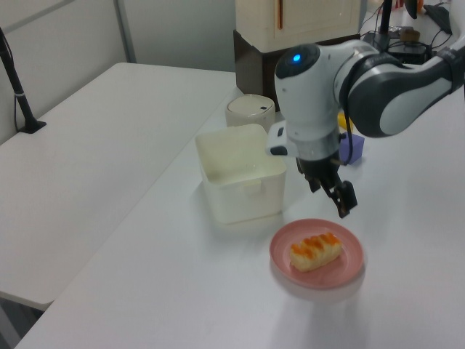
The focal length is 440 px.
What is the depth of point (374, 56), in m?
0.658
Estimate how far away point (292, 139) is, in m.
0.743
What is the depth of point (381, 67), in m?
0.630
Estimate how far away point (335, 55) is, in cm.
66.0
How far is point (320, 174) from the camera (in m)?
0.786
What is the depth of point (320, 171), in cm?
78.0
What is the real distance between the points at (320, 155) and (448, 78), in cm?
22.4
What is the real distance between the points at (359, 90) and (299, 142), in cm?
14.1
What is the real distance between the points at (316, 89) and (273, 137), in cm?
14.7
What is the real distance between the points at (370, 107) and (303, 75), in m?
0.106
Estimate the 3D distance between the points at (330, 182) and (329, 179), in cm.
0.8
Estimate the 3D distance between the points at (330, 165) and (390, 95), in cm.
20.1
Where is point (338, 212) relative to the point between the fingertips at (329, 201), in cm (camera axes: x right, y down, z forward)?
0.8, 2.0, -4.7
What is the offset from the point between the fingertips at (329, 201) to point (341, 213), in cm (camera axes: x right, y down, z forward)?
1.2, 2.1, -4.6
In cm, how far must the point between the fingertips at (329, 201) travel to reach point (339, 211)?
5.5
